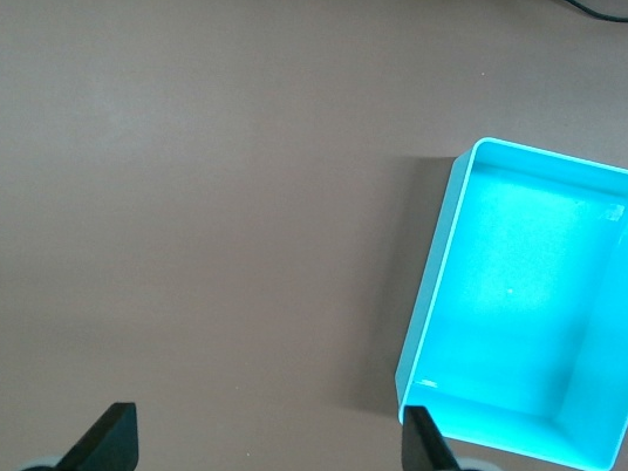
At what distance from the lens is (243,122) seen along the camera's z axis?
0.567 m

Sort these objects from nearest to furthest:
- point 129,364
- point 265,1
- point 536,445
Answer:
point 536,445 < point 265,1 < point 129,364

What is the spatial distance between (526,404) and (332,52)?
0.512 meters

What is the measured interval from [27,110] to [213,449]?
50.7 centimetres

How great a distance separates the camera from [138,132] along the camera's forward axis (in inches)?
22.49

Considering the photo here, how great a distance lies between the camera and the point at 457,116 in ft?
1.842

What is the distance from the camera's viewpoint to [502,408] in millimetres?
583

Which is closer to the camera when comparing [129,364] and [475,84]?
[475,84]

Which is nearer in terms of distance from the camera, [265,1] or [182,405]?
[265,1]

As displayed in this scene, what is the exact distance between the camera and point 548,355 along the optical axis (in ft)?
1.897

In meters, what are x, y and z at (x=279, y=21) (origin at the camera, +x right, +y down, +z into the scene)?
(-0.042, -0.260, 0.557)

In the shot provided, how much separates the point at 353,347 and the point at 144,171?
0.350 m

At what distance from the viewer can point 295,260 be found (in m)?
0.579

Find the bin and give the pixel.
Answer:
(430,308)

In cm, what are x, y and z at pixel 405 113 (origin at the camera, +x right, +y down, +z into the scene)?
(11.2, -14.9, 56.2)

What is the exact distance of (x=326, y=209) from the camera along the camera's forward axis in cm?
57.3

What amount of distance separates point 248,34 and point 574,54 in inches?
15.46

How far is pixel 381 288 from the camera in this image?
22.81 inches
